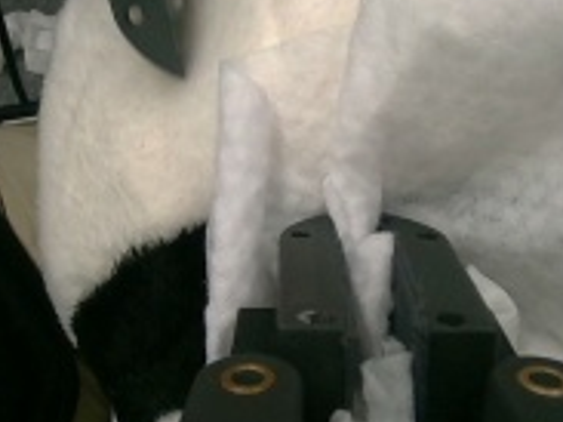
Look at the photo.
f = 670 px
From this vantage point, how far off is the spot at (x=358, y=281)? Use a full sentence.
The depth of the spot at (x=358, y=281) is 102 mm.

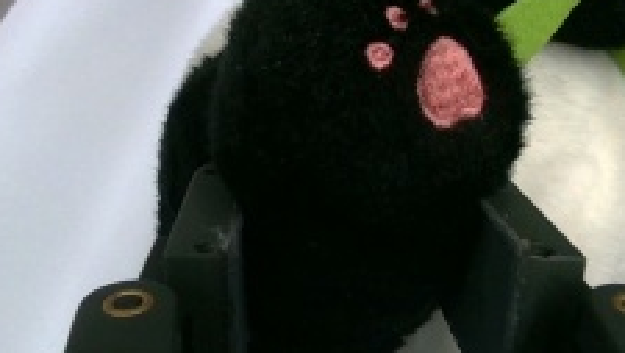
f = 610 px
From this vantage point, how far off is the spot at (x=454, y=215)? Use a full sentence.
The depth of the spot at (x=454, y=215) is 87 mm.

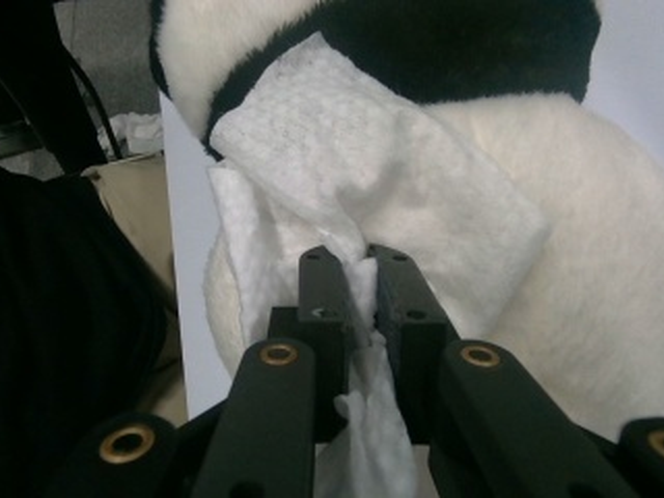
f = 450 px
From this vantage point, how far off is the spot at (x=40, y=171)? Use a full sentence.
The depth of the spot at (x=40, y=171) is 1161 mm.

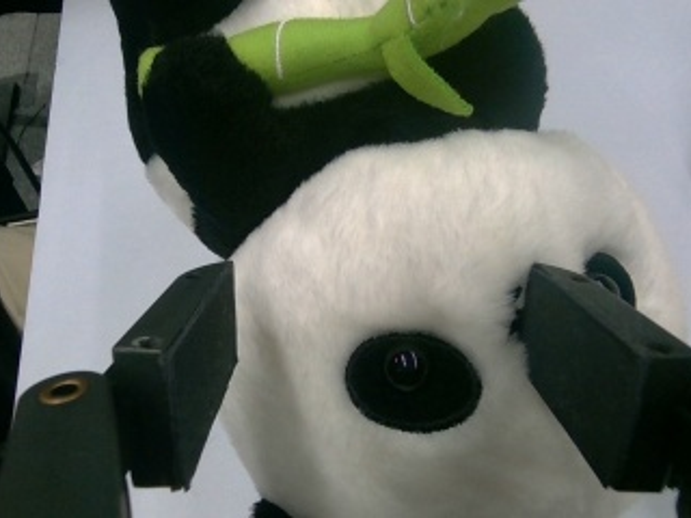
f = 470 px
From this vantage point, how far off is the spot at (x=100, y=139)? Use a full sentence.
The depth of the spot at (x=100, y=139) is 263 mm.

